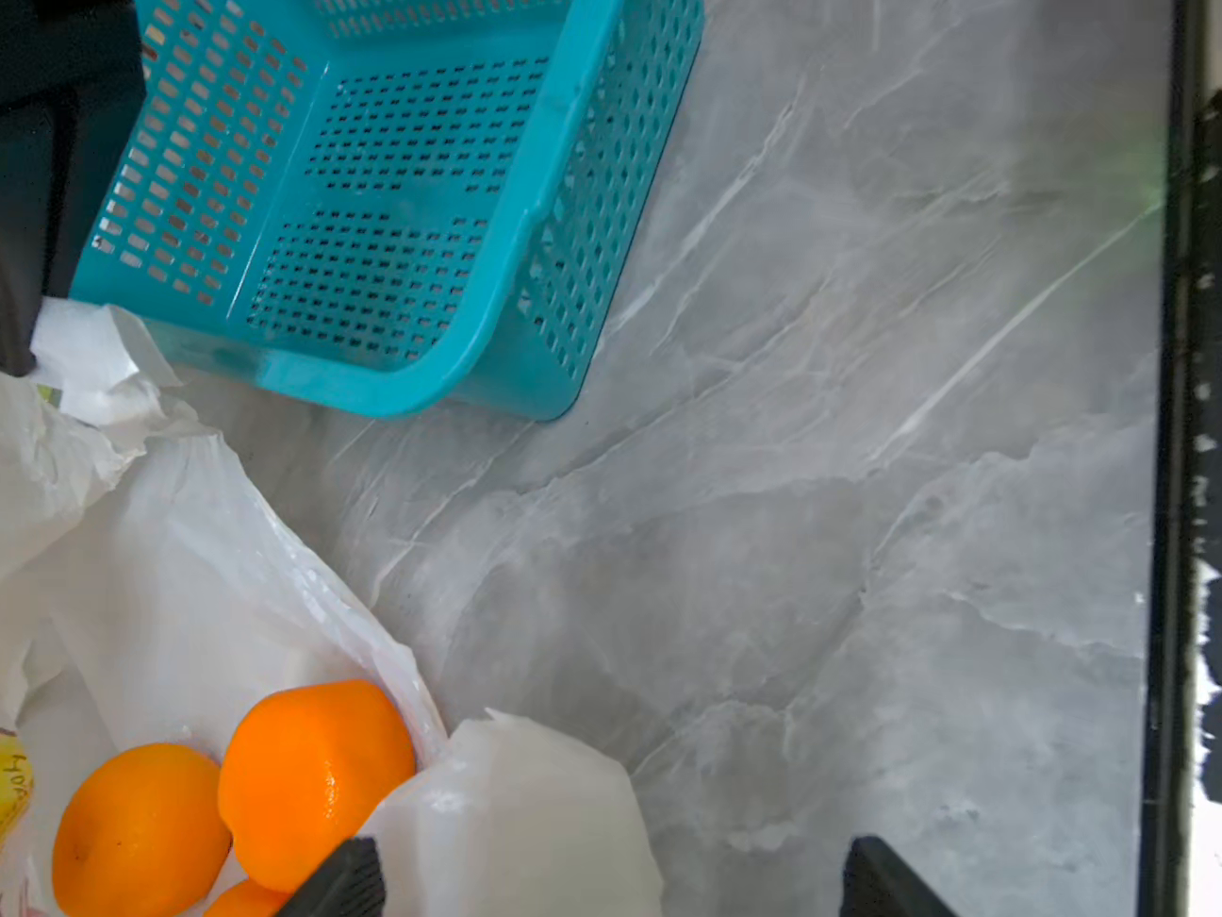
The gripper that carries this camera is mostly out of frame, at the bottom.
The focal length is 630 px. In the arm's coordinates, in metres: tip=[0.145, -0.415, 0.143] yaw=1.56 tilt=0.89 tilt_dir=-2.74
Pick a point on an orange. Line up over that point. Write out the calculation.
Orange: at (142, 835)
Spot straight below the gripper: (783, 808)
Gap right in the image ~ -0.269 m
Gap up in the image ~ -0.016 m
Image right, in the arm's axes = (cos(yaw), sin(yaw)) = (cos(1.56), sin(1.56)) = (0.011, 1.000)
Image up, in the arm's axes = (-sin(yaw), cos(yaw)) = (-1.000, 0.011)
Move = gap right * image right + gap up * image up = -0.269 * (0.011, 1.000) + (-0.016) * (-1.000, 0.011) = (0.013, -0.269) m
New position = tip + move = (0.145, -0.415) + (0.013, -0.269) = (0.158, -0.684) m
Length of the move = sqrt(0.013**2 + (-0.269)**2) = 0.269 m
Lined up before the move (within 0.02 m)? 0.269 >= 0.02, so no
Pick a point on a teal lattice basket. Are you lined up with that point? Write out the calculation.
Teal lattice basket: at (375, 202)
Spot straight below the gripper: (783, 808)
Gap right in the image ~ -0.203 m
Gap up in the image ~ 0.300 m
Image right, in the arm's axes = (cos(yaw), sin(yaw)) = (cos(1.56), sin(1.56)) = (0.011, 1.000)
Image up, in the arm's axes = (-sin(yaw), cos(yaw)) = (-1.000, 0.011)
Move = gap right * image right + gap up * image up = -0.203 * (0.011, 1.000) + 0.300 * (-1.000, 0.011) = (-0.302, -0.200) m
New position = tip + move = (0.145, -0.415) + (-0.302, -0.200) = (-0.157, -0.615) m
Length of the move = sqrt((-0.302)**2 + (-0.200)**2) = 0.362 m
Lined up (within 0.02 m)? 0.362 >= 0.02, so no
